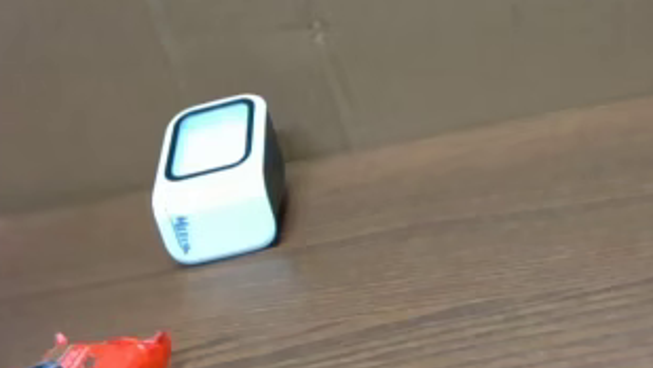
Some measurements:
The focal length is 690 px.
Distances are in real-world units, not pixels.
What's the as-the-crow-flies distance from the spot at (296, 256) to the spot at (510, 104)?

247 millimetres

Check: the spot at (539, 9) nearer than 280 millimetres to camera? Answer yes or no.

no

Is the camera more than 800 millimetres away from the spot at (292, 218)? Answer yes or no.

no

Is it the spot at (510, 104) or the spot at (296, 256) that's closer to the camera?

the spot at (296, 256)

